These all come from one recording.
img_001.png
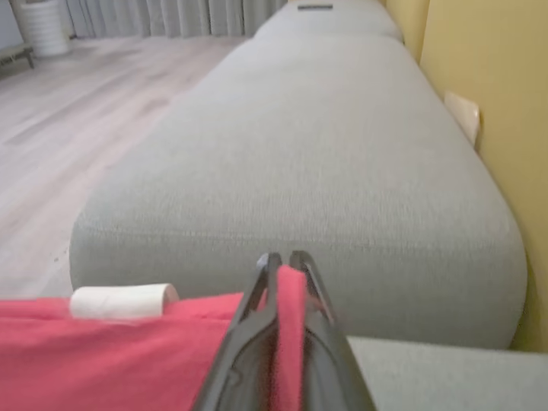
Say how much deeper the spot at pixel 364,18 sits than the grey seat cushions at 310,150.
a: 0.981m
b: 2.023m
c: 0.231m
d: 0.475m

a: 0.981m

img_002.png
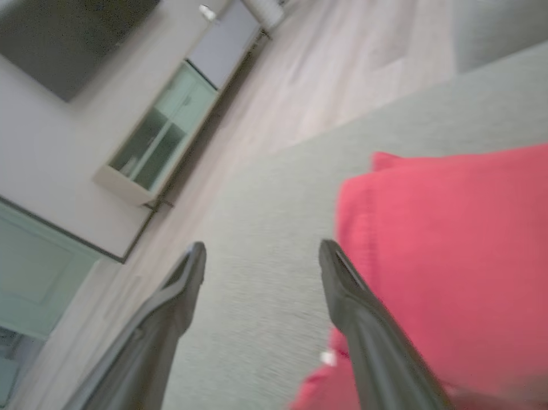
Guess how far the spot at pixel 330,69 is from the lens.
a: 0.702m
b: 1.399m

b: 1.399m

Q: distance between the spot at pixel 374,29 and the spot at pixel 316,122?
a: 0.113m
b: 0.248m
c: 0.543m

c: 0.543m

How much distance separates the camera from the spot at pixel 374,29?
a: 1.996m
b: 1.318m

b: 1.318m

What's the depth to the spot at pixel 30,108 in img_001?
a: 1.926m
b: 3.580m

a: 1.926m

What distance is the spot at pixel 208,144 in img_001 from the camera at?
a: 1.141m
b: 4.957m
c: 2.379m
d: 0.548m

d: 0.548m

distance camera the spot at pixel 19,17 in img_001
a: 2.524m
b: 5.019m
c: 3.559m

a: 2.524m

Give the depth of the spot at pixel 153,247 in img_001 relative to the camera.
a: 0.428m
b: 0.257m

a: 0.428m

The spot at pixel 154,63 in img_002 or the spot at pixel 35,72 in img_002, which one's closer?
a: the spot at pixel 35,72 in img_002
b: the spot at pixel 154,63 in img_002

a: the spot at pixel 35,72 in img_002

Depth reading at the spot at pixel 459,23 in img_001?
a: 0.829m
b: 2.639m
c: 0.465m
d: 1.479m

a: 0.829m

